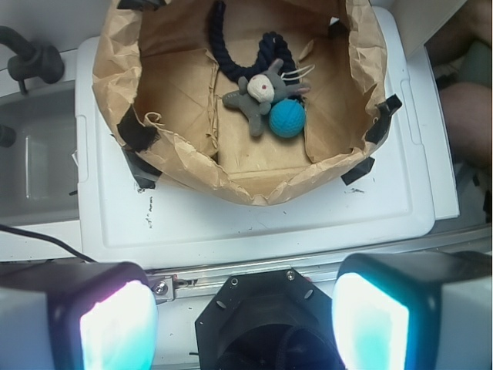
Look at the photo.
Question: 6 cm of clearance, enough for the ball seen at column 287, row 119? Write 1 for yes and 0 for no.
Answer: 1

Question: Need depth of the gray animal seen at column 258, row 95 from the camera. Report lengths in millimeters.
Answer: About 257 mm.

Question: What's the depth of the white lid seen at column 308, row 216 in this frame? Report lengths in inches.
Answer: About 11.3 in.

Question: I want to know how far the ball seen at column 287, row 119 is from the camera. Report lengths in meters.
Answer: About 0.264 m.

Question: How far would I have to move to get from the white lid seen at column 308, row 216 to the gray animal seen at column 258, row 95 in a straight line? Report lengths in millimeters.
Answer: About 143 mm.

